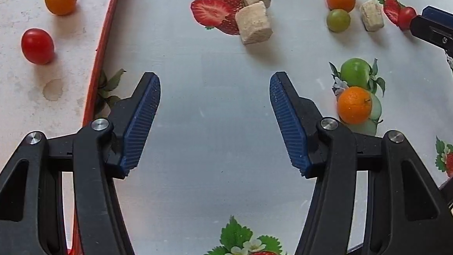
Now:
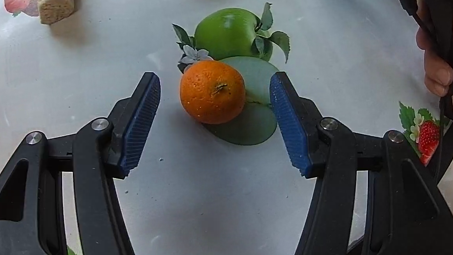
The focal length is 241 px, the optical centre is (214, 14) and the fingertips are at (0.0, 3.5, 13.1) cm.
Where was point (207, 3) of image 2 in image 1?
[345, 52]
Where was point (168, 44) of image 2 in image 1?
[327, 74]
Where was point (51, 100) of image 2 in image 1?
[248, 103]
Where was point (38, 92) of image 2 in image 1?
[235, 96]
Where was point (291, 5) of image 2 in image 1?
[387, 62]
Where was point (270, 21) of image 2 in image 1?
[376, 70]
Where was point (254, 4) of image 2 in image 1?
[368, 58]
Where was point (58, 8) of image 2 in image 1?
[263, 35]
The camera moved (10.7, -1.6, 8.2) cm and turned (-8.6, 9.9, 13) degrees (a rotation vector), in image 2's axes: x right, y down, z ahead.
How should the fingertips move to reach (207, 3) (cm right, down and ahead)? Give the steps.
In image 1: (345, 52)
Lens distortion: too large to triangulate
Depth by eye ≈ 17.0 cm
Right of the camera = (x - centre x) × depth / focal length = (207 - 214) × 17.0 / 241 = -0.5 cm
Down from the camera = (y - centre y) × depth / focal length = (3 - 14) × 17.0 / 241 = -0.8 cm
Offset = (right, down, depth) - fingertips = (-0.5, -0.8, 17.0) - (0.0, 3.5, 13.1) = (-0.5, -4.3, 3.9) cm
If I closed now, would that point be between the fingertips? no
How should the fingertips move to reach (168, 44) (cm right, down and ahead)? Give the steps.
In image 1: (327, 74)
Lens distortion: too large to triangulate
Depth by eye ≈ 15.0 cm
Right of the camera = (x - centre x) × depth / focal length = (168 - 214) × 15.0 / 241 = -2.9 cm
Down from the camera = (y - centre y) × depth / focal length = (44 - 14) × 15.0 / 241 = 1.9 cm
Offset = (right, down, depth) - fingertips = (-2.9, 1.9, 15.0) - (0.0, 3.5, 13.1) = (-2.9, -1.6, 1.9) cm
If I closed now, would that point be between the fingertips? no
